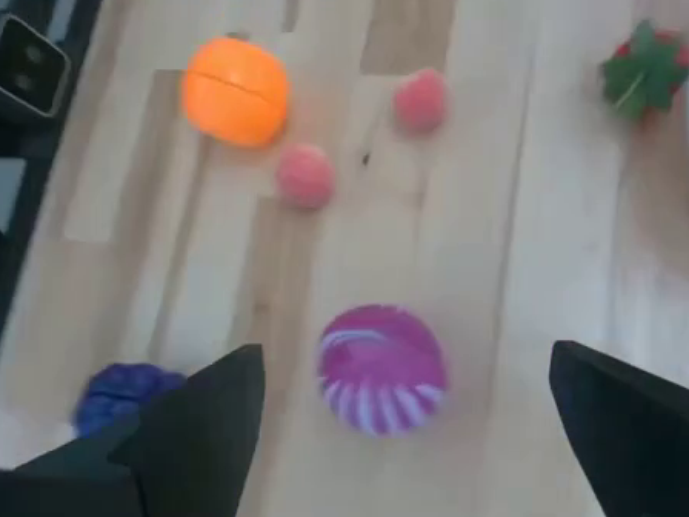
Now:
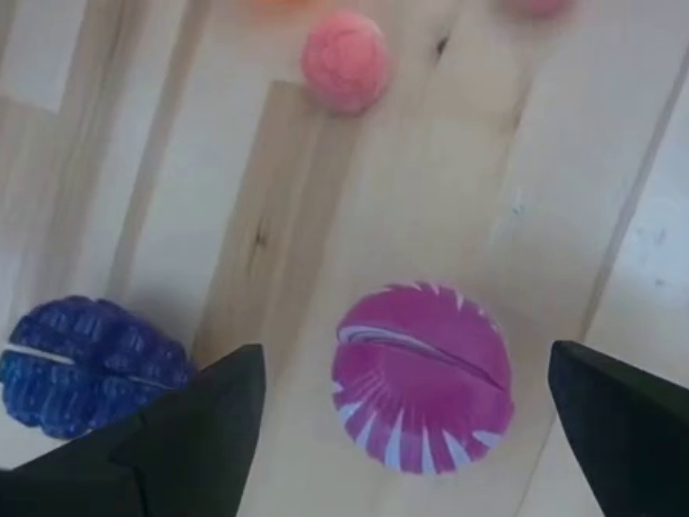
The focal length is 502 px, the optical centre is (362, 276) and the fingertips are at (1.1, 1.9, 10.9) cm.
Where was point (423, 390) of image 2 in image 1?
[380, 363]
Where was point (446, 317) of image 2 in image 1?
[391, 317]
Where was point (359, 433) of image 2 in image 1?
[338, 404]
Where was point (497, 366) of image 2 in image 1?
[430, 345]
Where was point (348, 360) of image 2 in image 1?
[328, 359]
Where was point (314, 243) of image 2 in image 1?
[299, 302]
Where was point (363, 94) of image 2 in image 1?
[319, 194]
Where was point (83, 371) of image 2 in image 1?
[138, 407]
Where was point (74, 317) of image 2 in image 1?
[127, 375]
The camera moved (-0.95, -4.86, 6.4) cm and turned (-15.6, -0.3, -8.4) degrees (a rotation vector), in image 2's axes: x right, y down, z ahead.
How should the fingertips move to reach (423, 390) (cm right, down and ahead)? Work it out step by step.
In image 1: (380, 363)
Lens distortion: small
Without the rotation = (380, 363) rotated by (15.6, 0.3, 8.4) degrees = (380, 228)
Disparity in y = 228 - 390 = -162 px
Pixels from centre = 228 - 276 = -48 px
Depth = (focal length * move down - pixels from centre * move ahead) / disparity = (502 * (-4.86) - (-48) * 6.4) / (-162) = (-2439.72 - (-307.2)) / (-162) = -2132.52 / (-162) = 13.2 cm
Right of the camera = (x - centre x) * depth / focal length = (423 - 362) * 13.2 / 502 = 1.6 cm
Down from the camera = (y - centre y) * depth / focal length = (390 - 276) * 13.2 / 502 = 3.0 cm
From the fingertips = (right, down, depth) - fingertips = (1.6, 3.0, 13.2) - (1.1, 1.9, 10.9) = (0.5, 1.1, 2.3) cm
If I closed now, would that point be between the fingertips? no
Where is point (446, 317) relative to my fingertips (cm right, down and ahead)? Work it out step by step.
In image 1: (391, 317)
Lens distortion: small
Without the rotation = (391, 317) rotated by (15.6, 0.3, 8.4) degrees = (398, 184)
Disparity in y = 184 - 317 = -133 px
Pixels from centre = 184 - 276 = -92 px
Depth = (focal length * move down - pixels from centre * move ahead) / disparity = (502 * (-4.86) - (-92) * 6.4) / (-133) = (-2439.72 - (-588.8)) / (-133) = -1850.92 / (-133) = 13.9 cm
Right of the camera = (x - centre x) * depth / focal length = (446 - 362) * 13.9 / 502 = 2.3 cm
Down from the camera = (y - centre y) * depth / focal length = (317 - 276) * 13.9 / 502 = 1.1 cm
From the fingertips = (right, down, depth) - fingertips = (2.3, 1.1, 13.9) - (1.1, 1.9, 10.9) = (1.2, -0.8, 3.0) cm
If I closed now, would that point be between the fingertips? no
